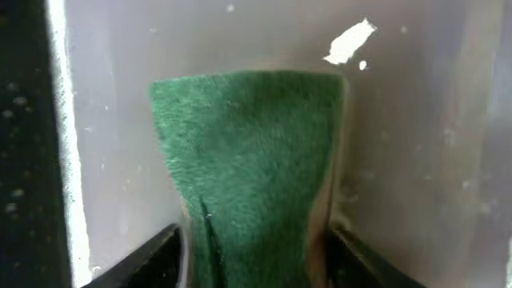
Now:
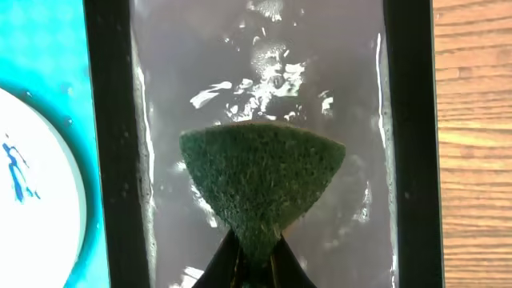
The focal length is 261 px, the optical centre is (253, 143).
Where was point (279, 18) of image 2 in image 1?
out of view
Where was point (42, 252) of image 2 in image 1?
out of view
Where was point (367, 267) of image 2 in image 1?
out of view
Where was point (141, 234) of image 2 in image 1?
[58, 265]
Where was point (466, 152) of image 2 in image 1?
out of view
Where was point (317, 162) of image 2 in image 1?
on the gripper
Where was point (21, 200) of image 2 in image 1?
out of view
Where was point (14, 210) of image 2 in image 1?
out of view
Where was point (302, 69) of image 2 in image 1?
out of view
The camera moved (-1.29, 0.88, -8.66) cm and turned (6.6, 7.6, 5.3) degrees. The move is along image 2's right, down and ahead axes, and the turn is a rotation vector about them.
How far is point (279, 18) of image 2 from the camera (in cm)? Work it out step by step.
Match in image 1: out of view, so can't triangulate
Depth ≈ 17.4 cm
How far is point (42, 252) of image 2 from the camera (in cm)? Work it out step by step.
Match in image 1: out of view, so can't triangulate
Depth ≈ 18.4 cm
